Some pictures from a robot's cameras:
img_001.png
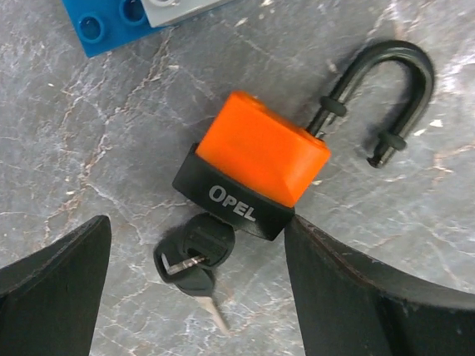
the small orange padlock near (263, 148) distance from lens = 5 inches
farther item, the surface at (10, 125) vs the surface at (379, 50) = the surface at (10, 125)
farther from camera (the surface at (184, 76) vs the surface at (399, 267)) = the surface at (399, 267)
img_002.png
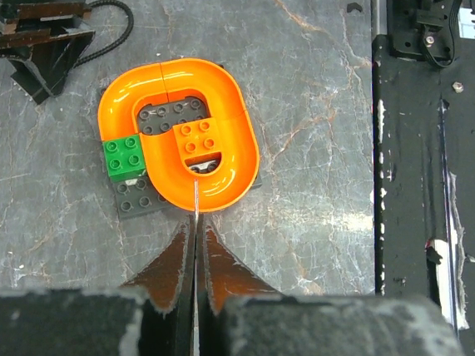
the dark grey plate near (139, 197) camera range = 12 inches
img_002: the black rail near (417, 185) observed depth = 14 inches
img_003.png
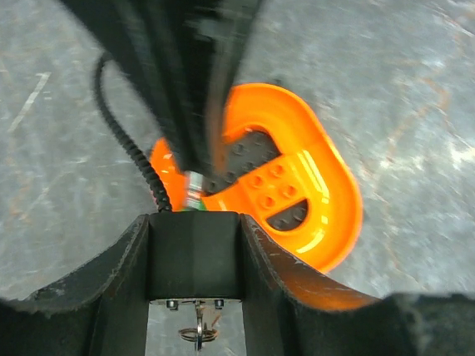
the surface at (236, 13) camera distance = 3 inches
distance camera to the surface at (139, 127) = 12 inches
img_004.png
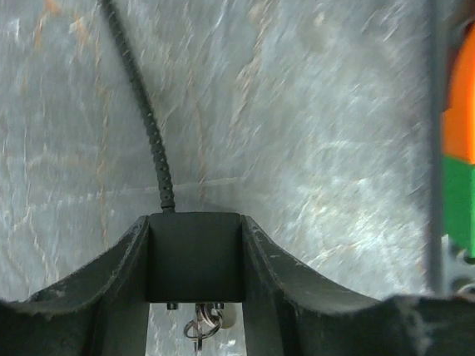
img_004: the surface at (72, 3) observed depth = 5 inches
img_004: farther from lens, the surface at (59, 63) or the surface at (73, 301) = the surface at (59, 63)
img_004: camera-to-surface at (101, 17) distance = 5 inches
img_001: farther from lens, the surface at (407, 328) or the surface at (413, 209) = the surface at (413, 209)
